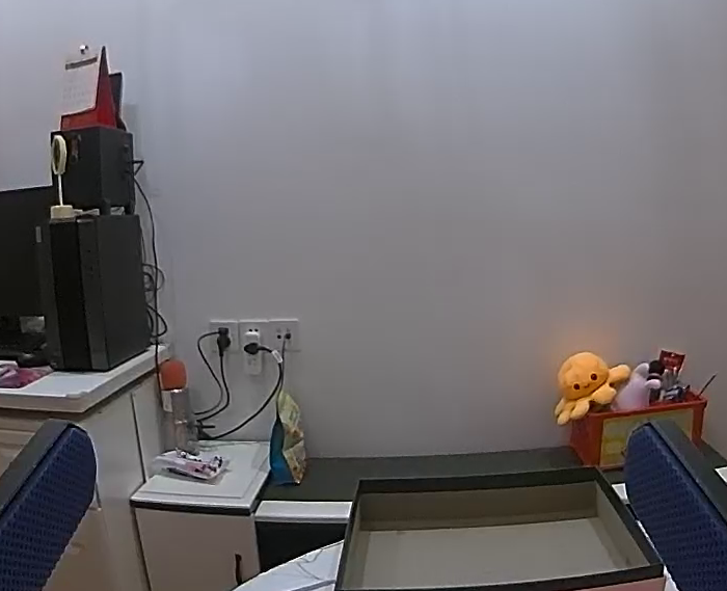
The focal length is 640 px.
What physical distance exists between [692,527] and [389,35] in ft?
5.389

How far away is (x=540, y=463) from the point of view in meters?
1.551

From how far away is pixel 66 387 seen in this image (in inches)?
48.99

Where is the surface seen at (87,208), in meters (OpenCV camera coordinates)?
(-0.646, -0.196, 1.393)

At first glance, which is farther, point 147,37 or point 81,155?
point 147,37

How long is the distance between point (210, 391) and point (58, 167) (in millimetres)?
710

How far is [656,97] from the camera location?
1532mm

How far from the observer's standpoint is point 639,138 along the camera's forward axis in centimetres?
154.8

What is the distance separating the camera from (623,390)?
1447 millimetres

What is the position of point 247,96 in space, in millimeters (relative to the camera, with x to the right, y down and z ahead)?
(-306, -523, 1612)

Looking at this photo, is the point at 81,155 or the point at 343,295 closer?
the point at 81,155

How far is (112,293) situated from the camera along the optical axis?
1448 millimetres

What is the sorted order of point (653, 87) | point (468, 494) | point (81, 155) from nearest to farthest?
point (468, 494) < point (81, 155) < point (653, 87)

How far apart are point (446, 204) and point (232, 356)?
68.7 cm

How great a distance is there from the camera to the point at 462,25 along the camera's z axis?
5.089 ft

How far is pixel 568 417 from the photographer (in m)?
1.485

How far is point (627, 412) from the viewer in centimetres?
142.6

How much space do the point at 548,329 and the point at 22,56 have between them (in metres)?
1.723

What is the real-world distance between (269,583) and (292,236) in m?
1.157

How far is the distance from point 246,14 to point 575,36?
889 mm

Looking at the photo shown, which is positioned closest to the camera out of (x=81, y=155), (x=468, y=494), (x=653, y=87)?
(x=468, y=494)

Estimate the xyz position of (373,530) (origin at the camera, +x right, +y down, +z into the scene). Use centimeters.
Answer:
(1.1, 26.0, 67.5)
